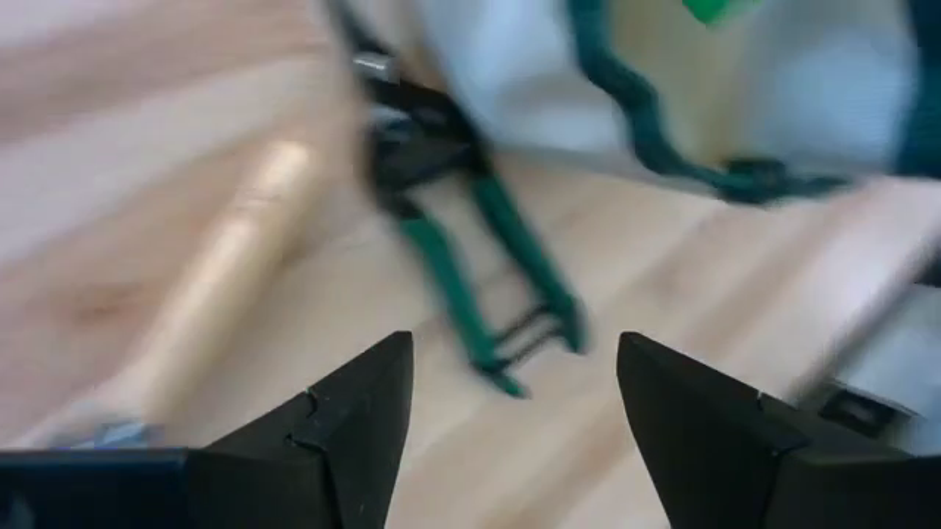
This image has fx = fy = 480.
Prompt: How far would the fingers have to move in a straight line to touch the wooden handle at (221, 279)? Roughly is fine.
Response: 4 inches.

